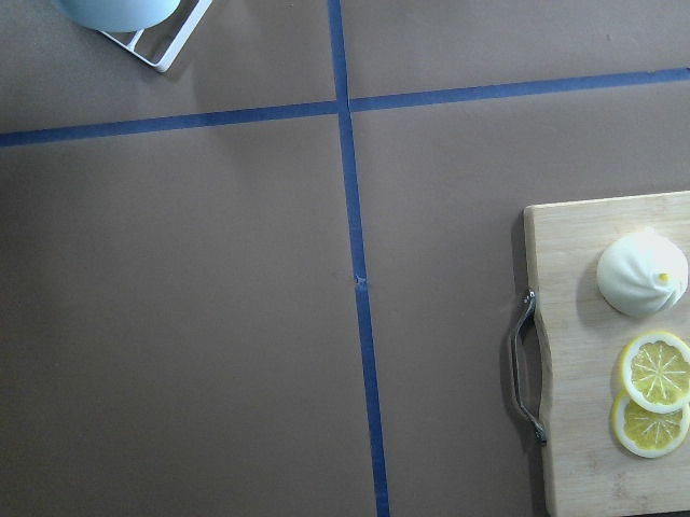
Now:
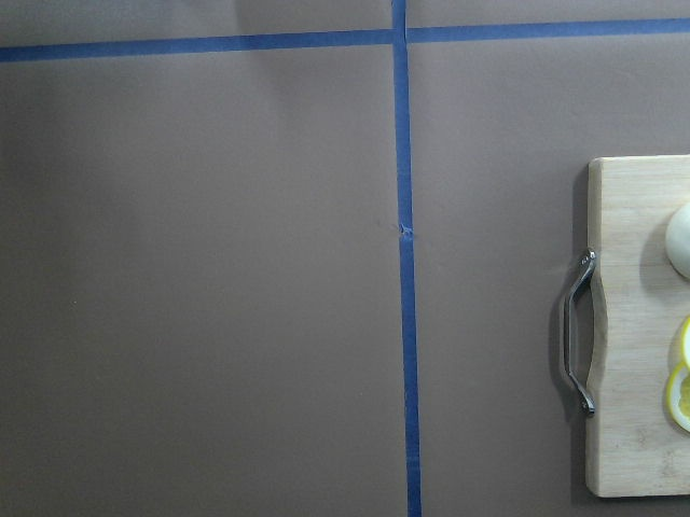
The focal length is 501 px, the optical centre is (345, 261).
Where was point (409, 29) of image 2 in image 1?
[351, 100]
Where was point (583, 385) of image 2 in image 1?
[536, 415]
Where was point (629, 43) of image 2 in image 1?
[550, 101]
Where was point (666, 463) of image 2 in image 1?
[618, 486]
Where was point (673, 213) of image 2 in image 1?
[601, 252]
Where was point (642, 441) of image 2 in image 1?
[593, 465]
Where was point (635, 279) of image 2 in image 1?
[573, 314]
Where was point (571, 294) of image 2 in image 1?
[517, 331]
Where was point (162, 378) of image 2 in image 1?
[141, 432]
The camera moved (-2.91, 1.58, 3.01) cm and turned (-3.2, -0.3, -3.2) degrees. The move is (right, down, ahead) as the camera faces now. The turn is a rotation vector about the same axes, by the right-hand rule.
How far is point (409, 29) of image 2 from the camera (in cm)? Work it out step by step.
Match in image 1: (351, 100)
Lens distortion: small
Without the rotation = (351, 100) rotated by (3.2, 0.3, 3.2) degrees = (364, 69)
Parallax in x = 364 - 409 = -45 px
Pixels from centre = 364 - 345 = 19 px
Depth = (focal length × move right - pixels from centre × move ahead) / parallax = (501 × (-2.91) - 19 × 3.01) / (-45) = (-1457.91 - 57.19) / (-45) = -1515.1 / (-45) = 33.7 cm
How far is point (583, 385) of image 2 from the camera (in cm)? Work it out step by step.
Match in image 1: (536, 415)
Lens distortion: small
Without the rotation = (536, 415) rotated by (3.2, 0.3, 3.2) degrees = (528, 395)
Parallax in x = 528 - 583 = -55 px
Pixels from centre = 528 - 345 = 183 px
Depth = (focal length × move right - pixels from centre × move ahead) / parallax = (501 × (-2.91) - 183 × 3.01) / (-55) = (-1457.91 - 550.83) / (-55) = -2008.74 / (-55) = 36.5 cm
